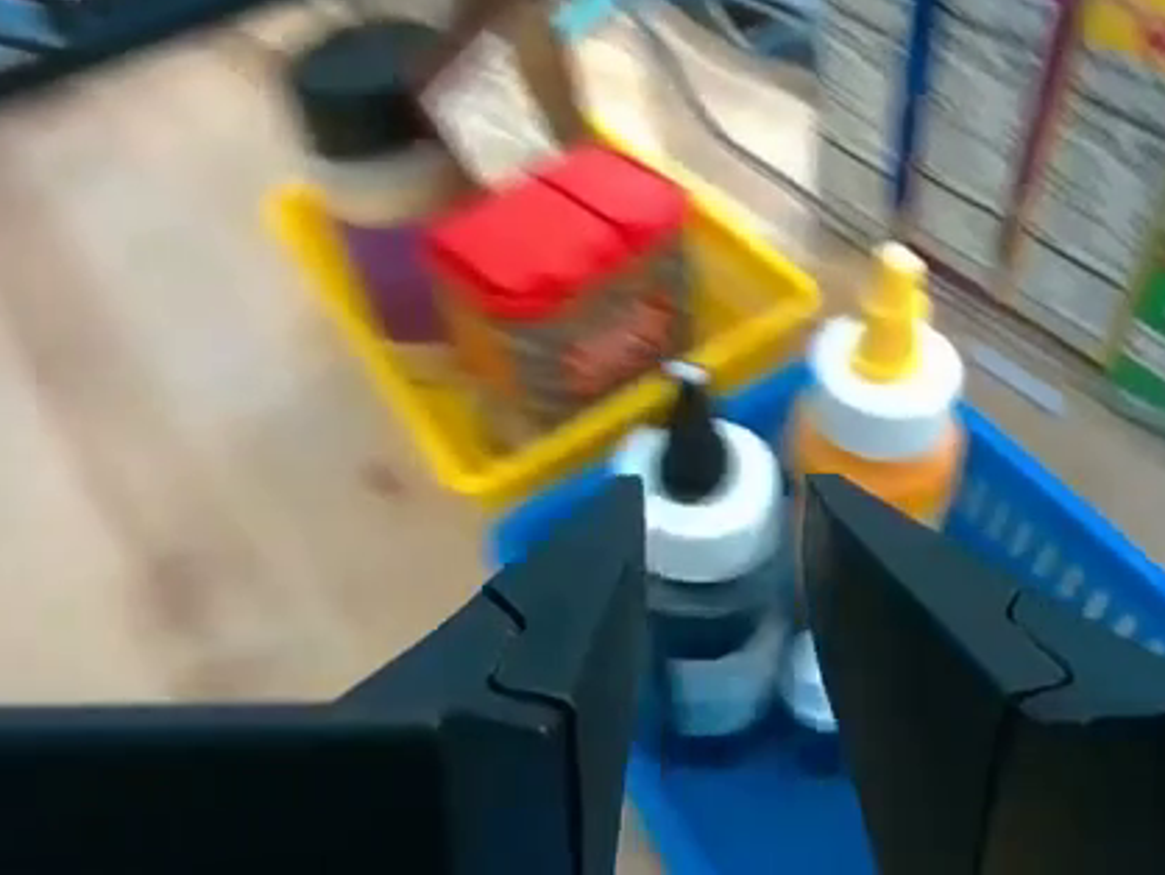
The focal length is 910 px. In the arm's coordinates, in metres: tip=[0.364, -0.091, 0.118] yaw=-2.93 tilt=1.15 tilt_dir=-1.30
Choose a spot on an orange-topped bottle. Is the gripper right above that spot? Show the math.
Orange-topped bottle: at (887, 402)
Where the gripper would land: (773, 871)
Offset right in the image ≈ 0.028 m
Offset up in the image ≈ 0.049 m
Image right, in the arm's axes = (cos(yaw), sin(yaw)) = (cos(-2.93), sin(-2.93)) = (-0.978, -0.210)
Image up, in the arm's axes = (-sin(yaw), cos(yaw)) = (0.210, -0.978)
Move = offset right * image right + offset up * image up = 0.028 * (-0.978, -0.210) + 0.049 * (0.210, -0.978) = (-0.017, -0.054) m
Goal = tip + move = (0.364, -0.091) + (-0.017, -0.054) = (0.347, -0.145) m
Length of the move = sqrt((-0.017)^2 + (-0.054)^2) = 0.057 m
Lined up (within 0.02 m)? 0.057 >= 0.02, so no
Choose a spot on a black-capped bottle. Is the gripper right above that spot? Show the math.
Black-capped bottle: at (703, 528)
Where the gripper would land: (773, 871)
Offset right in the image ≈ -0.006 m
Offset up in the image ≈ 0.024 m
Image right, in the arm's axes = (cos(yaw), sin(yaw)) = (cos(-2.93), sin(-2.93)) = (-0.978, -0.210)
Image up, in the arm's axes = (-sin(yaw), cos(yaw)) = (0.210, -0.978)
Move = offset right * image right + offset up * image up = -0.006 * (-0.978, -0.210) + 0.024 * (0.210, -0.978) = (0.011, -0.022) m
Goal = tip + move = (0.364, -0.091) + (0.011, -0.022) = (0.375, -0.113) m
Length of the move = sqrt(0.011^2 + (-0.022)^2) = 0.025 m
Lined up (within 0.02 m)? 0.025 >= 0.02, so no
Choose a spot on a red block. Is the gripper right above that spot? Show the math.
Red block: at (564, 249)
Where the gripper would land: (773, 871)
Offset right in the image ≈ -0.039 m
Offset up in the image ≈ 0.116 m
Image right, in the arm's axes = (cos(yaw), sin(yaw)) = (cos(-2.93), sin(-2.93)) = (-0.978, -0.210)
Image up, in the arm's axes = (-sin(yaw), cos(yaw)) = (0.210, -0.978)
Move = offset right * image right + offset up * image up = -0.039 * (-0.978, -0.210) + 0.116 * (0.210, -0.978) = (0.063, -0.105) m
Goal = tip + move = (0.364, -0.091) + (0.063, -0.105) = (0.427, -0.196) m
Length of the move = sqrt(0.063^2 + (-0.105)^2) = 0.122 m
Lined up (within 0.02 m)? 0.122 >= 0.02, so no
